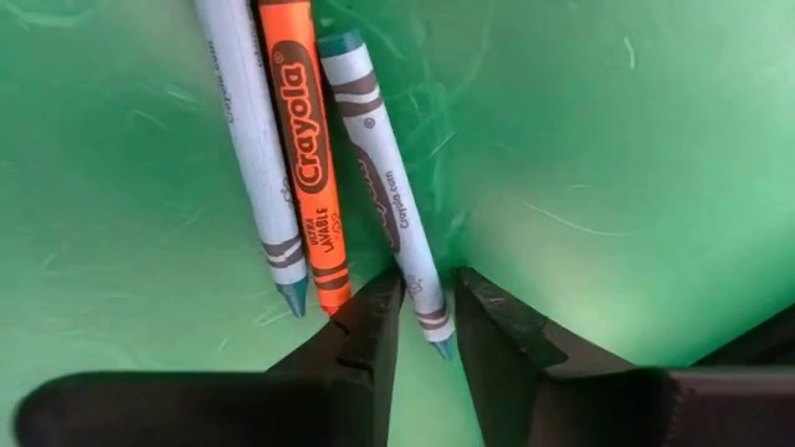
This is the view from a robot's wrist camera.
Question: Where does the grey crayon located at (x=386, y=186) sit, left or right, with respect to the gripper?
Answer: left

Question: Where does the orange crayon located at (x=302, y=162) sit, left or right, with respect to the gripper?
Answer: left

